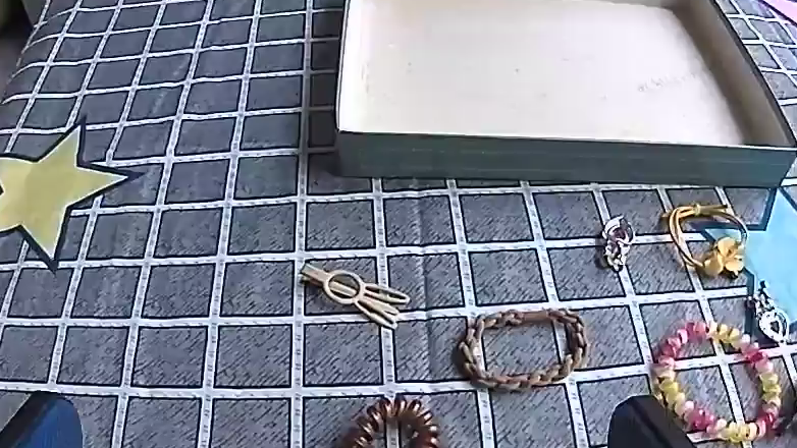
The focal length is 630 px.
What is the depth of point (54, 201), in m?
0.375
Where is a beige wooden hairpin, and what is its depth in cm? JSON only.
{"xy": [382, 303], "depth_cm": 31.1}
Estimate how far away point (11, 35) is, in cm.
136.7
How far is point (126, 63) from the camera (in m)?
0.461
